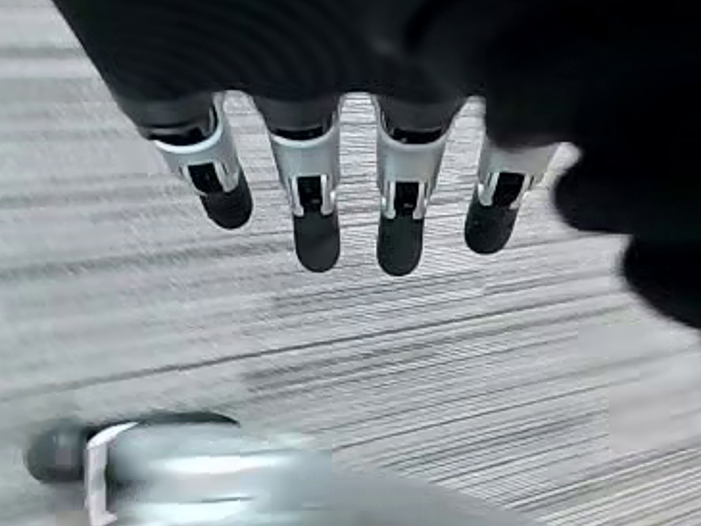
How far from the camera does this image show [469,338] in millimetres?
601

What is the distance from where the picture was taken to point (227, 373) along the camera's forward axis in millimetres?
524

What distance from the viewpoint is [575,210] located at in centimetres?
7.4

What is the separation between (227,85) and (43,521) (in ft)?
1.62

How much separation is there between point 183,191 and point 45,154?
11.1 cm

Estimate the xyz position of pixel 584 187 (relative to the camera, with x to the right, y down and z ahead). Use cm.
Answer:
(2.7, -0.8, 6.8)

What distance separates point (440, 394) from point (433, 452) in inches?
2.23

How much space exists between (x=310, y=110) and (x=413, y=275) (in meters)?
0.48

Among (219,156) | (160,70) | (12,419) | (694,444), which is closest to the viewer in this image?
(160,70)

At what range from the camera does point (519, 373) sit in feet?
2.00

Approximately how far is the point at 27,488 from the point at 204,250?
23.9 centimetres

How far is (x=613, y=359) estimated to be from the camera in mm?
649

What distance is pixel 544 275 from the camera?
64.4cm

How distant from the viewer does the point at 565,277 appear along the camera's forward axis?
25.67 inches

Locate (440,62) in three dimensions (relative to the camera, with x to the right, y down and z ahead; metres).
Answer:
(0.011, -0.024, 0.075)

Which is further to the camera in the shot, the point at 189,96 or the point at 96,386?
the point at 96,386

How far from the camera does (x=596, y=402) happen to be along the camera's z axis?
63.1 cm

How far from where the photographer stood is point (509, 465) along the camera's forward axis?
587 millimetres

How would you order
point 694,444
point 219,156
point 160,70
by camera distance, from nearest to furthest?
point 160,70 → point 219,156 → point 694,444

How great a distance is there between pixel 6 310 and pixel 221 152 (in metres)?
0.43

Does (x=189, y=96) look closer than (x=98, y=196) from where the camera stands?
Yes

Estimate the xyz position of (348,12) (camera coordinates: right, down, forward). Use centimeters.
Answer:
(0.0, -3.1, 7.9)

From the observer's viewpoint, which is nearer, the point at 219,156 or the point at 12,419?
the point at 219,156
